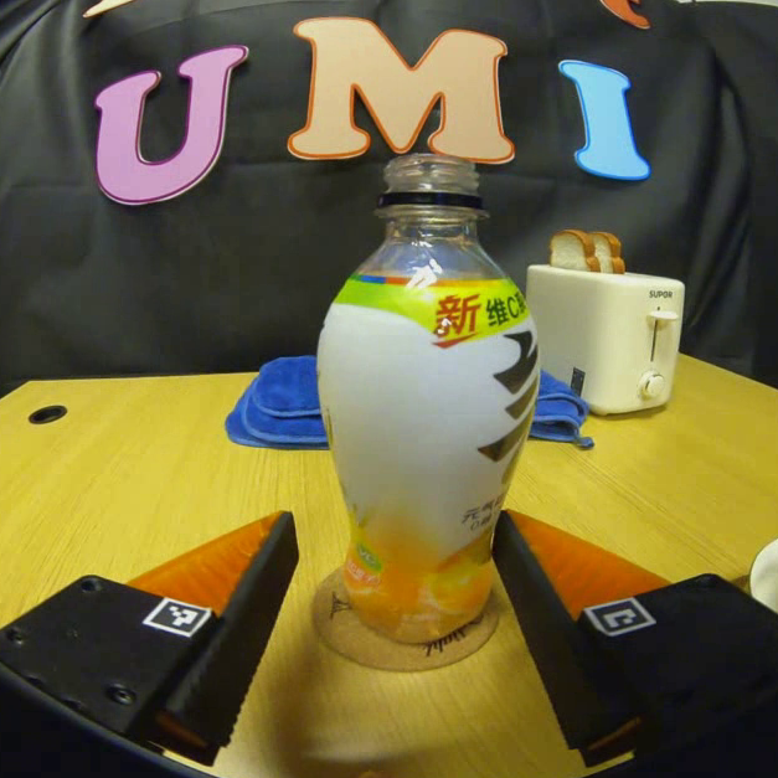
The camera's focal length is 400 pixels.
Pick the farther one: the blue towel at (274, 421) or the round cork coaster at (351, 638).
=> The blue towel
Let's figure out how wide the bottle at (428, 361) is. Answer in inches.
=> Roughly 2.2 inches
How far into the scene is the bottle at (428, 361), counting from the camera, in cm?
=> Roughly 8.6 centimeters
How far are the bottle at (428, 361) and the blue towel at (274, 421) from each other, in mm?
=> Roughly 296 millimeters
